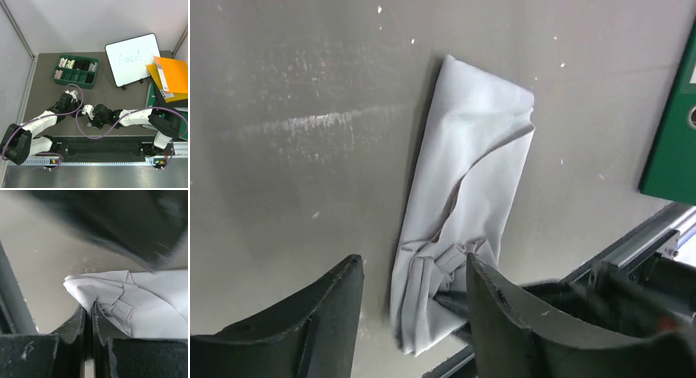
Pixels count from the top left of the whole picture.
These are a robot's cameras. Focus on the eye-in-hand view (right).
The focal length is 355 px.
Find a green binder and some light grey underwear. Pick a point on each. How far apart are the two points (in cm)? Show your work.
Green binder: pixel (673, 126), depth ≈ 36.2 cm
Light grey underwear: pixel (466, 190), depth ≈ 20.9 cm
Offset in the image plane ≈ 25.2 cm
Depth offset = 36.2 - 20.9 = 15.3 cm
Straight-line distance = sqrt(offset in the image plane^2 + depth offset^2) = sqrt(25.2^2 + 15.3^2) = 29.5 cm
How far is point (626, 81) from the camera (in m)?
0.303
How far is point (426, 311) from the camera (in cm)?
20.0
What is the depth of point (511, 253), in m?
0.270
